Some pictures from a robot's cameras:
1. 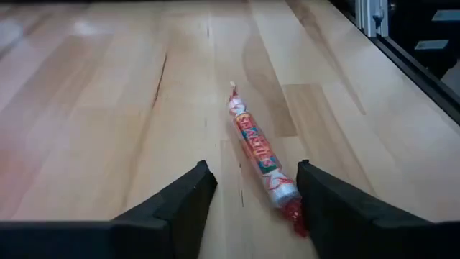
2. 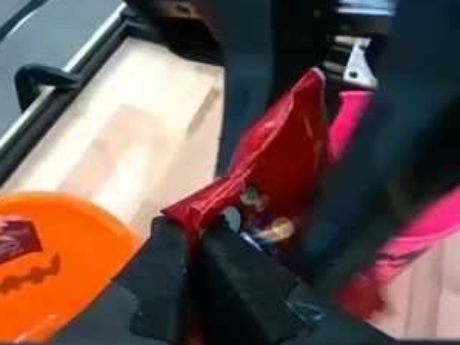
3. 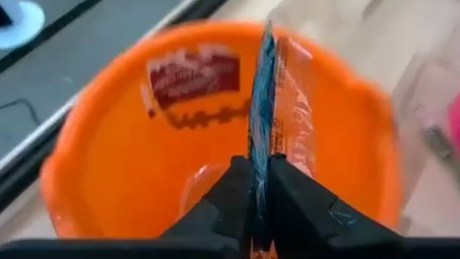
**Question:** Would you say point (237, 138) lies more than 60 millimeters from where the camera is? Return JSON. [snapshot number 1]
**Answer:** {"estimate": true}

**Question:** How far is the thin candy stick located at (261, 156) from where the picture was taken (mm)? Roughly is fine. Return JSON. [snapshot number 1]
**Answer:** {"estimate_mm": 106}

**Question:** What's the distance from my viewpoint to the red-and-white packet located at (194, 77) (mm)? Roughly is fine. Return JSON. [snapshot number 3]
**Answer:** {"estimate_mm": 221}

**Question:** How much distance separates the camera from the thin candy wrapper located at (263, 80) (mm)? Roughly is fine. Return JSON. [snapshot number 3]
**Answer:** {"estimate_mm": 112}

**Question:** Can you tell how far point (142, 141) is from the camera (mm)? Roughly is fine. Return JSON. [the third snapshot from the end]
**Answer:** {"estimate_mm": 138}

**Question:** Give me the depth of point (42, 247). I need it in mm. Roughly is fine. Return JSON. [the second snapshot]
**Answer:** {"estimate_mm": 359}

